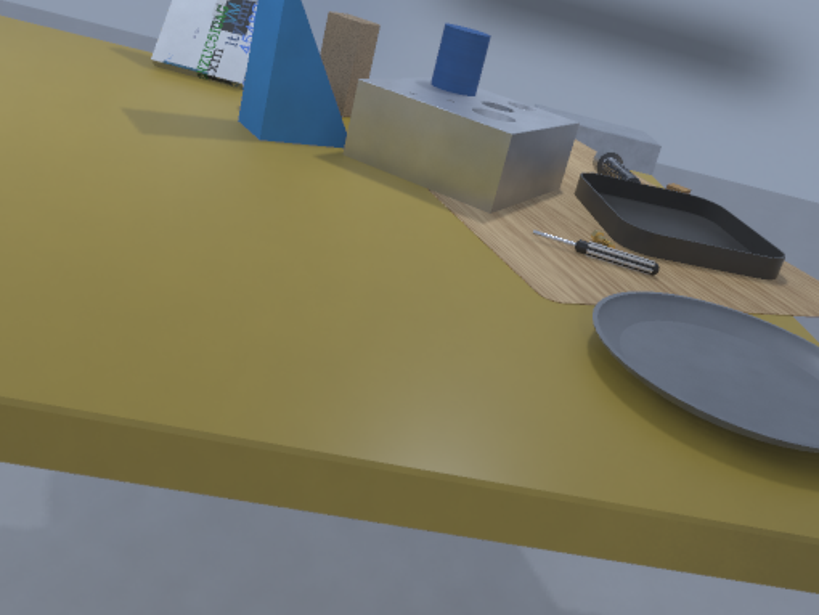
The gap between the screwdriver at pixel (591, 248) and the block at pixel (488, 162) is 0.051m.
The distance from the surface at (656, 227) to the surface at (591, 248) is 0.165m.
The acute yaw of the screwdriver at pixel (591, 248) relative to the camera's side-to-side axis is 15 degrees.
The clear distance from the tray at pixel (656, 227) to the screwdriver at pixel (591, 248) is 0.044m.
